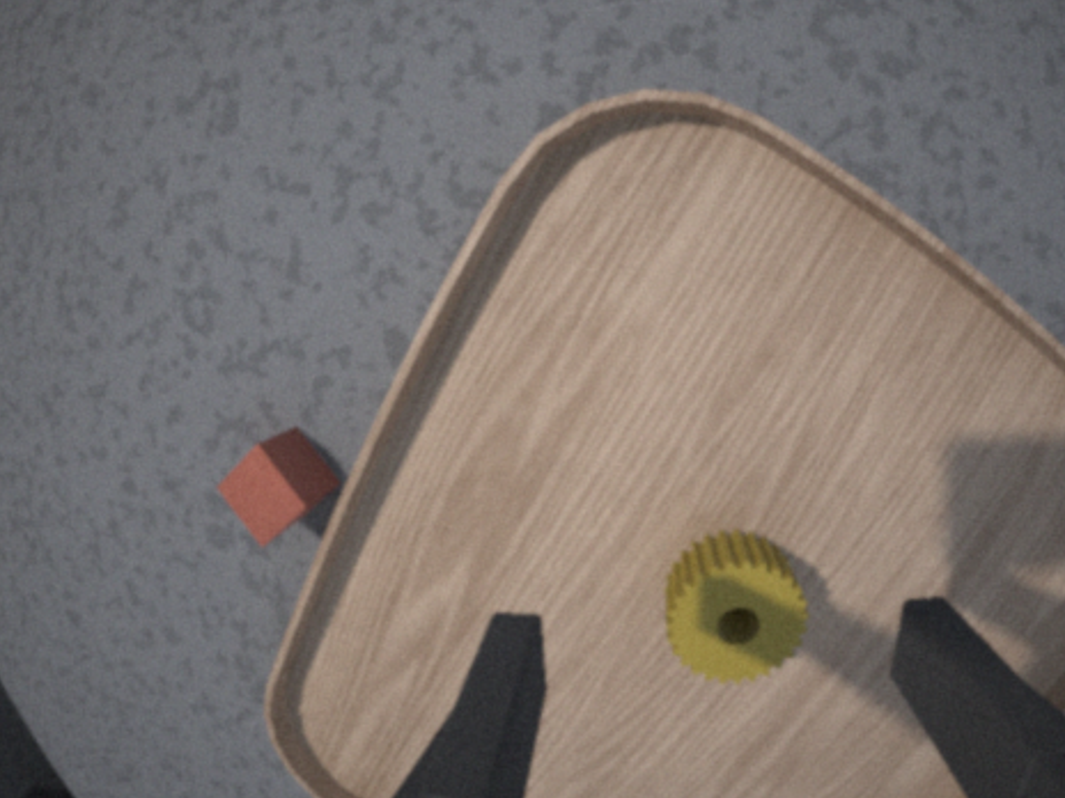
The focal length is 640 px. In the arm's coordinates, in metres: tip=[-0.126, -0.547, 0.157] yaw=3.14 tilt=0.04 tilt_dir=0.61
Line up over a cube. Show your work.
Cube: at (276, 484)
Spot straight below the gripper: (694, 487)
Error right in the image ≈ -0.117 m
Error up in the image ≈ 0.006 m
Image right, in the arm's axes = (cos(yaw), sin(yaw)) = (cos(3.14), sin(3.14)) = (-1.000, 0.002)
Image up, in the arm's axes = (-sin(yaw), cos(yaw)) = (-0.002, -1.000)
Move = error right * image right + error up * image up = -0.117 * (-1.000, 0.002) + 0.006 * (-0.002, -1.000) = (0.117, -0.006) m
New position = tip + move = (-0.126, -0.547) + (0.117, -0.006) = (-0.009, -0.553) m
Length of the move = sqrt(0.117^2 + (-0.006)^2) = 0.117 m
Already lined up (within 0.02 m)? 0.117 >= 0.02, so no
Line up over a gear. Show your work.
Gear: at (724, 588)
Spot straight below the gripper: (694, 487)
Error right in the image ≈ 0.007 m
Error up in the image ≈ -0.021 m
Image right, in the arm's axes = (cos(yaw), sin(yaw)) = (cos(3.14), sin(3.14)) = (-1.000, 0.002)
Image up, in the arm's axes = (-sin(yaw), cos(yaw)) = (-0.002, -1.000)
Move = error right * image right + error up * image up = 0.007 * (-1.000, 0.002) + (-0.021) * (-0.002, -1.000) = (-0.007, 0.021) m
New position = tip + move = (-0.126, -0.547) + (-0.007, 0.021) = (-0.133, -0.526) m
Length of the move = sqrt((-0.007)^2 + 0.021^2) = 0.022 m
Already lined up (within 0.02 m)? 0.022 >= 0.02, so no
